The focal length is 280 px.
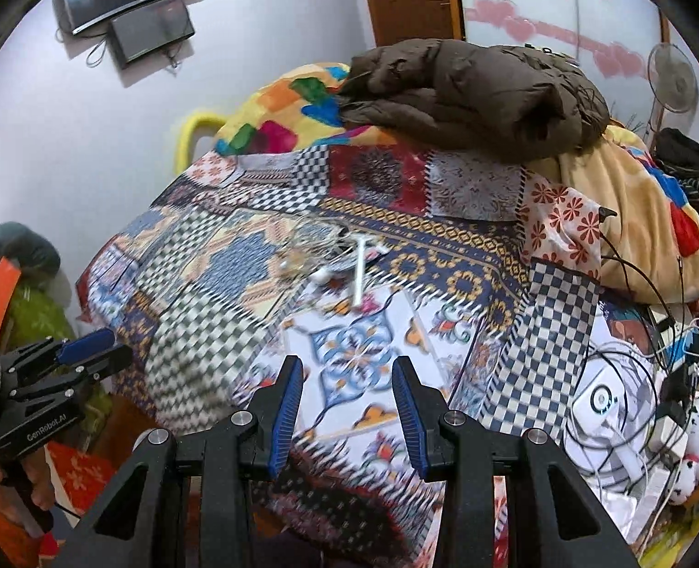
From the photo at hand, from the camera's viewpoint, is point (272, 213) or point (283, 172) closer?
point (272, 213)

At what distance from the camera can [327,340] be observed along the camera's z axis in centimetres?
29.6

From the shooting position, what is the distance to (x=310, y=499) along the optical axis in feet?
0.772

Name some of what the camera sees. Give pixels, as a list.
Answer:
- dark screen (146, 24)

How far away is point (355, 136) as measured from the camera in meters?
0.470

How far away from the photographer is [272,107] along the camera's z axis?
0.668 metres

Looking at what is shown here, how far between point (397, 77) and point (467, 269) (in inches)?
13.65

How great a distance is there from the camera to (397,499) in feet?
0.624

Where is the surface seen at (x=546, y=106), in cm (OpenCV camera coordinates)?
(23.2, -21.1, 22.2)

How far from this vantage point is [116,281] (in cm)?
40.8

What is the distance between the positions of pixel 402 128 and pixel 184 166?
1.160 meters

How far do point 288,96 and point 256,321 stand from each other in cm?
68.5

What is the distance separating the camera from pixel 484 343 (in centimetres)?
29.2

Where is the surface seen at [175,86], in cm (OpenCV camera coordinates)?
(-83.1, -97.3, 92.4)

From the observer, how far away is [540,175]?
338 millimetres

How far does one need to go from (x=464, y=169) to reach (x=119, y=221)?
1.360 m

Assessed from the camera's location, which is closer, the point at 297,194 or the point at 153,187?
the point at 297,194

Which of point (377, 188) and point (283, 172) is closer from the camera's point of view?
point (377, 188)
